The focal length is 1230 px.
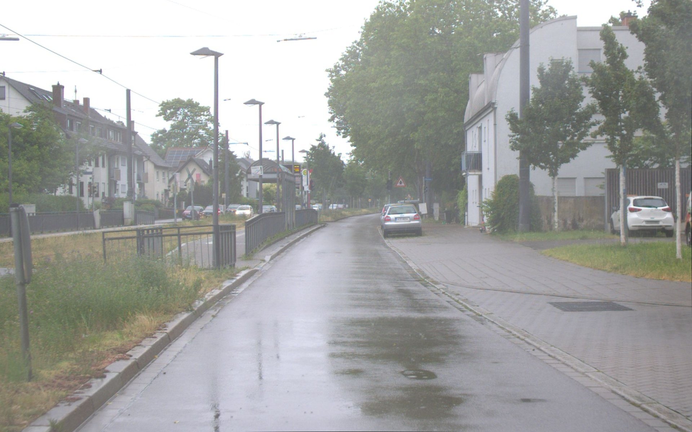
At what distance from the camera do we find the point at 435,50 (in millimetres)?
76388

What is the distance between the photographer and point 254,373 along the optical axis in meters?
10.7

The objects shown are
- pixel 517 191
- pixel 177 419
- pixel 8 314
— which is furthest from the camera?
pixel 517 191

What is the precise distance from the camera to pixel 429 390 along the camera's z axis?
32.7ft

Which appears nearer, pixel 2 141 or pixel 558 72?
pixel 558 72

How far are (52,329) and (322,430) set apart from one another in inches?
138

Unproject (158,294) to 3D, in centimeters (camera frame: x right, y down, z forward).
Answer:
(-220, 98, 1468)

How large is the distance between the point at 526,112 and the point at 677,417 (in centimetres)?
3809

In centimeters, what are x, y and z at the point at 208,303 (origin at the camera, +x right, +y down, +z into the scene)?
(-182, 123, 1661)

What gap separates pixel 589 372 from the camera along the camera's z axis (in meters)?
11.0

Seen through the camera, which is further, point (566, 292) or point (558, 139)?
point (558, 139)

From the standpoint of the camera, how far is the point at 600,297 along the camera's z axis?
63.1 ft

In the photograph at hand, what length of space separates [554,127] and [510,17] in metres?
34.8

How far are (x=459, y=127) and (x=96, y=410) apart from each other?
6828 cm

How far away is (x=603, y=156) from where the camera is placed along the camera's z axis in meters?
53.4

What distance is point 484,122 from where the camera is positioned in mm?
65090

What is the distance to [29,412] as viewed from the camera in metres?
7.93

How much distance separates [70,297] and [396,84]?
63.7m

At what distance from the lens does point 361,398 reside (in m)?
9.40

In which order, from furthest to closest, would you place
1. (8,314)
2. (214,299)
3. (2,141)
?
(2,141) > (214,299) > (8,314)

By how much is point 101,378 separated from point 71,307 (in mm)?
2528

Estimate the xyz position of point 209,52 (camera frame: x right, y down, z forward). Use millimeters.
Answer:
(-2790, -3289, 25590)
